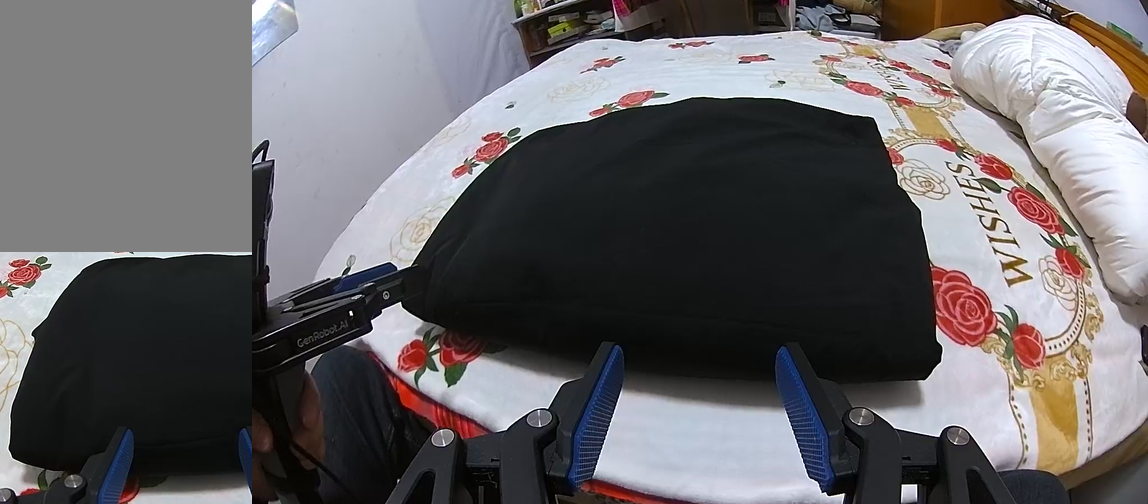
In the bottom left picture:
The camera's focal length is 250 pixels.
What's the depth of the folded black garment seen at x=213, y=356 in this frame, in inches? ~8.7 inches
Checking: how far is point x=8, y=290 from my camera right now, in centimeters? ~47.2 centimeters
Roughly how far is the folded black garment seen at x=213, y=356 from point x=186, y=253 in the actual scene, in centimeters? ~45.9 centimeters
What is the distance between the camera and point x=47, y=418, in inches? ~8.6 inches
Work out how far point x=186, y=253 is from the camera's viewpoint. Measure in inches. ~22.3 inches
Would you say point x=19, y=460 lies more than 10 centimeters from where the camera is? Yes
